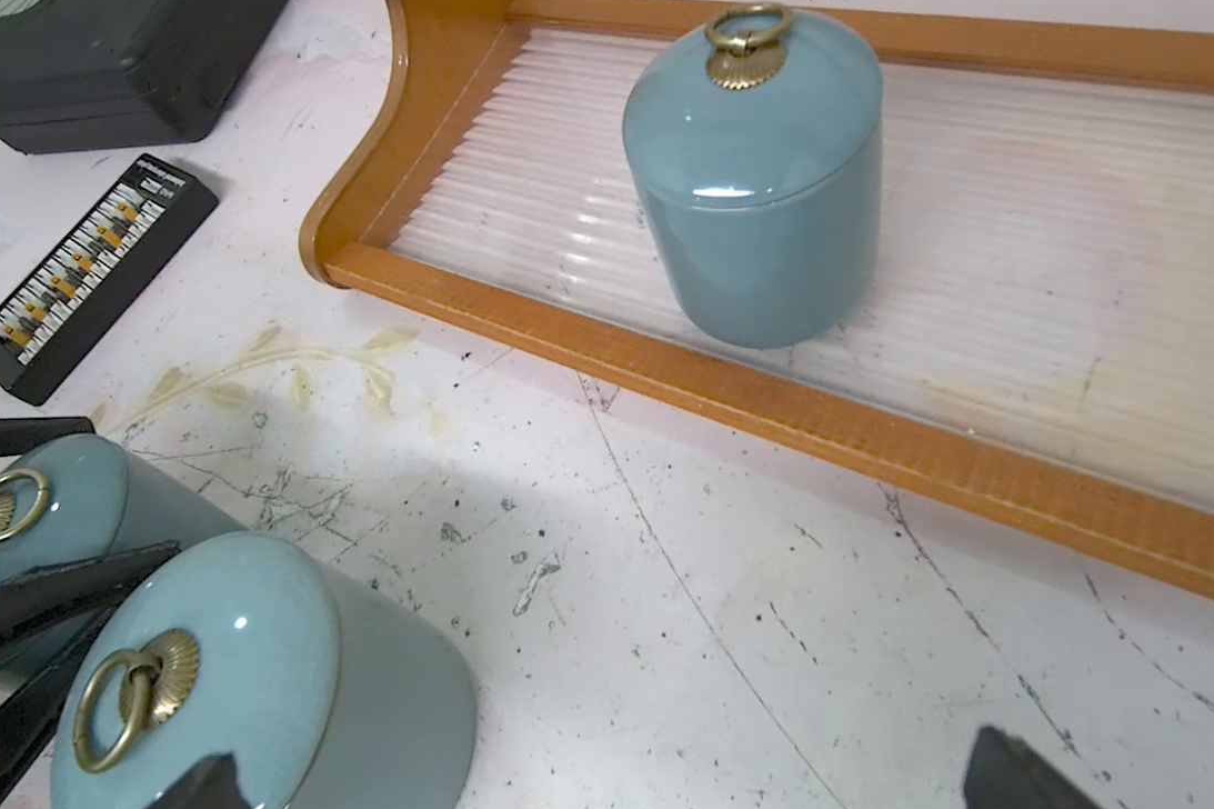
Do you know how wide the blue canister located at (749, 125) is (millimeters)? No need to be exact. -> 70
